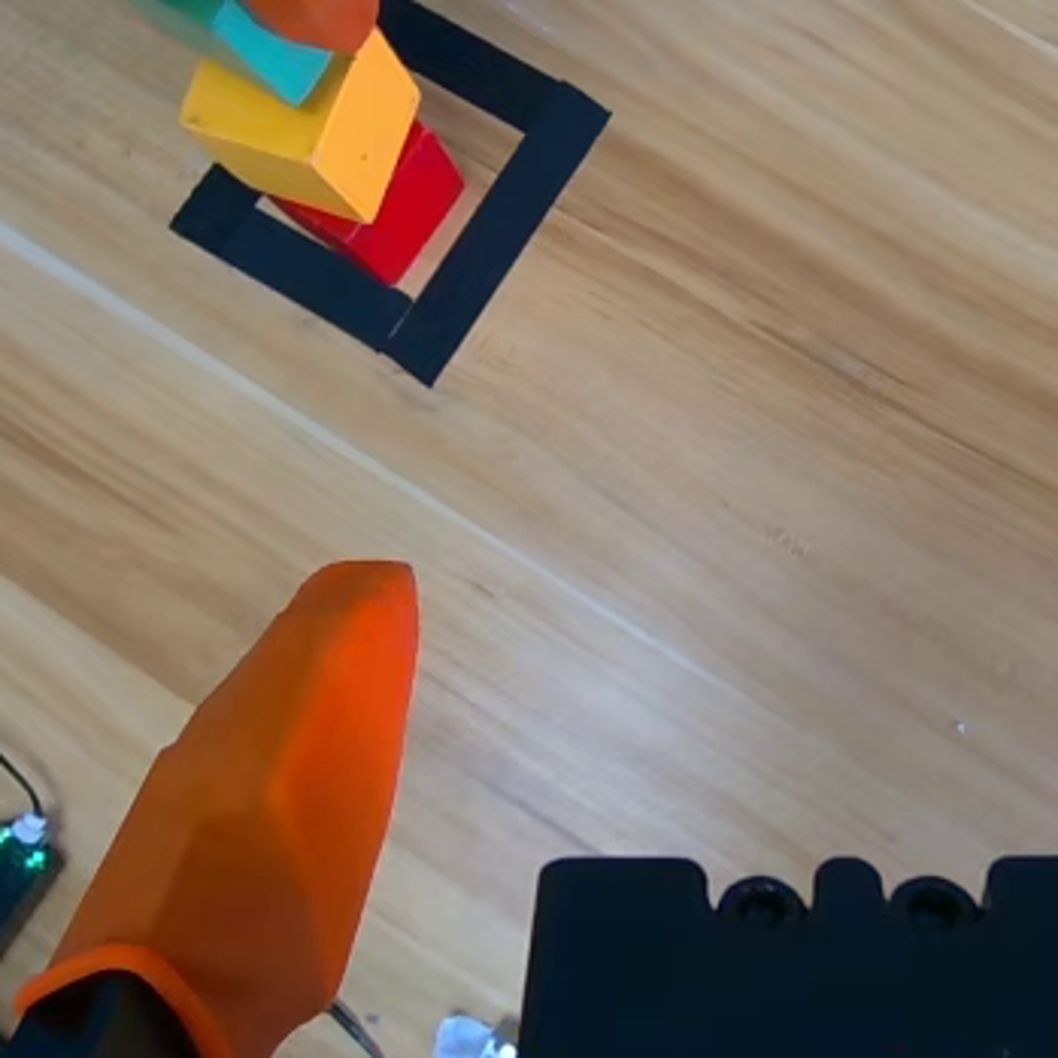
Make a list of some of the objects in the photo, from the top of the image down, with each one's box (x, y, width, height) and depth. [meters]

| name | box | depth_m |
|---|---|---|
| yellow block | [182, 30, 236, 191] | 0.293 |
| red block | [270, 121, 194, 164] | 0.345 |

